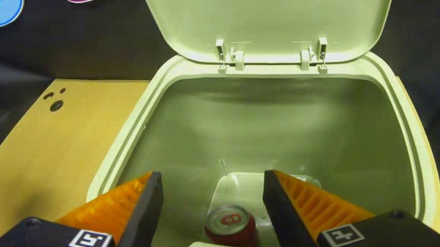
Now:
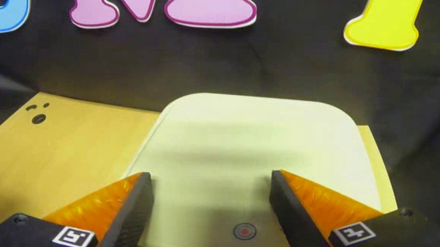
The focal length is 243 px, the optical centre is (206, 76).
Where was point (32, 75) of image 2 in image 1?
[43, 63]
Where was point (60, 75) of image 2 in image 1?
[69, 56]
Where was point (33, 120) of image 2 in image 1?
[51, 108]
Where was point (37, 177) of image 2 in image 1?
[58, 164]
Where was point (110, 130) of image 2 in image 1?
[128, 106]
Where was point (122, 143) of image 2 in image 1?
hidden
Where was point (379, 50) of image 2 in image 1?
out of view
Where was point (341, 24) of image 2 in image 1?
out of view
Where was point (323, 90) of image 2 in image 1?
hidden
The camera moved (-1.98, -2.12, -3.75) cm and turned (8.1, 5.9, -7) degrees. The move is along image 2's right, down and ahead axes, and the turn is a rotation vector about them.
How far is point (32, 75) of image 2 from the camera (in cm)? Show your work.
Same point in image 1: (43, 63)
Lens distortion: too large to triangulate
Estimated depth ~ 63.1 cm
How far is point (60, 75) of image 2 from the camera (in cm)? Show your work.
Same point in image 1: (69, 56)
Lens distortion: too large to triangulate
Estimated depth ~ 59.5 cm
